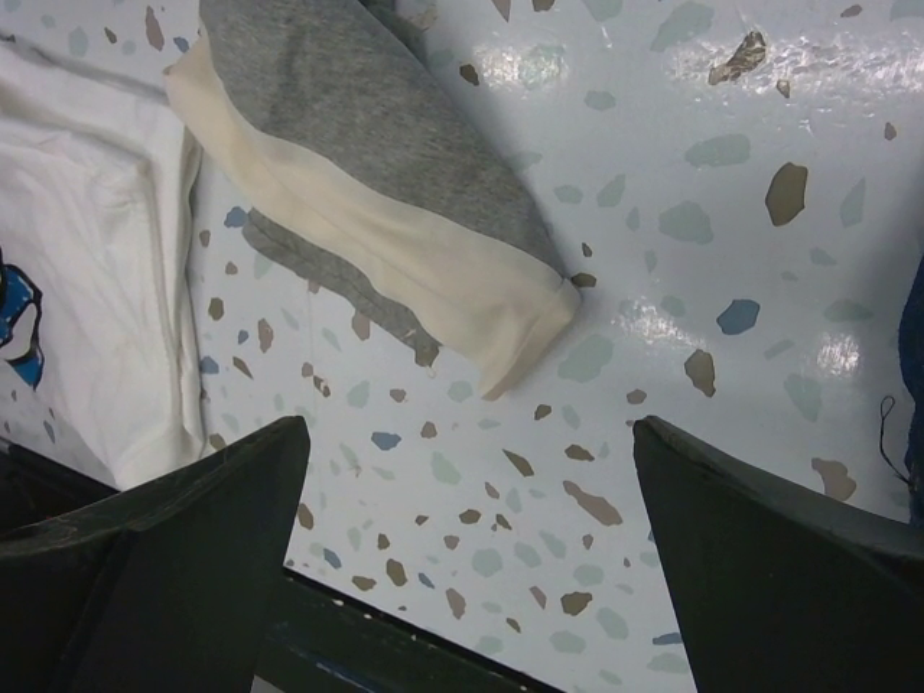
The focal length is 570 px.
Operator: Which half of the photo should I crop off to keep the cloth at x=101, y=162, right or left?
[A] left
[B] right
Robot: B
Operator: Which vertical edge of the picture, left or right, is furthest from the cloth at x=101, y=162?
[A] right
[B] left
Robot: A
